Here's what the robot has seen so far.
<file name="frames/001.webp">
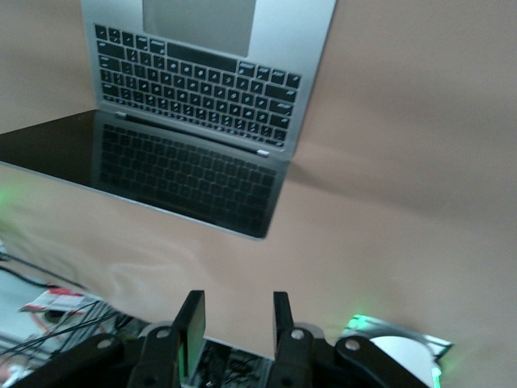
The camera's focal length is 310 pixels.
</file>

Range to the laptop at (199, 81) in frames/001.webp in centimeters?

About 40.6 cm

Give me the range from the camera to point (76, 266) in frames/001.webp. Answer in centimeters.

About 70.3 cm

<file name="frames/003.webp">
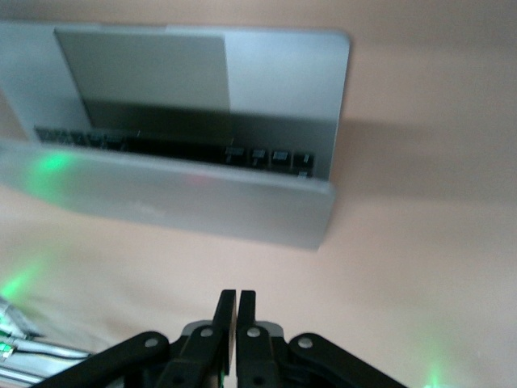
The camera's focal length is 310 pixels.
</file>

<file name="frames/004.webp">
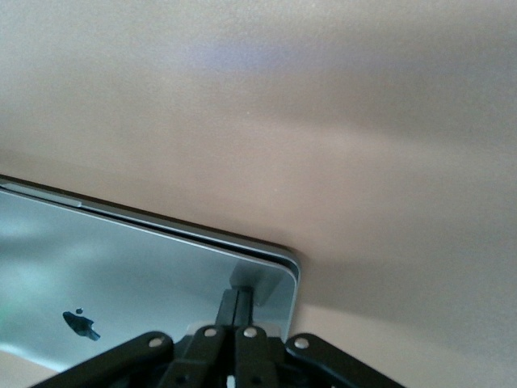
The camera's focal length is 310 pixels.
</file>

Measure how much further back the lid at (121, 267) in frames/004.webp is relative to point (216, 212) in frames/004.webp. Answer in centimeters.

About 2.6 cm

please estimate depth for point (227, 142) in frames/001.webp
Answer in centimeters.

About 44.9 cm

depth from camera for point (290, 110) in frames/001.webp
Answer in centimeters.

About 40.3 cm

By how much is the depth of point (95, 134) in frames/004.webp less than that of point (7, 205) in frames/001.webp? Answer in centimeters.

48.5 cm

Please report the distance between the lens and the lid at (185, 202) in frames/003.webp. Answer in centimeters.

About 32.6 cm

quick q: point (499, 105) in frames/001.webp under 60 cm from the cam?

Yep

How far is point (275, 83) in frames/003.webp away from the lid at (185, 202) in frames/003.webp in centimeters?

About 16.1 cm

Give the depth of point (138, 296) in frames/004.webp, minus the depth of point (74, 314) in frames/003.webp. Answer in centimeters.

-40.2 cm

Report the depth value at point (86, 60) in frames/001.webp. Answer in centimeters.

About 42.5 cm

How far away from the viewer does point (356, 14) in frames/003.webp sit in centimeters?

About 19.5 cm

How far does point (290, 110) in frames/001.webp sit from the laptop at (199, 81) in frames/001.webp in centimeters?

About 12.5 cm

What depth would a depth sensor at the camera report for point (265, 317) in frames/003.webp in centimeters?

About 45.6 cm

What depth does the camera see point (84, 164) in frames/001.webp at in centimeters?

About 31.4 cm

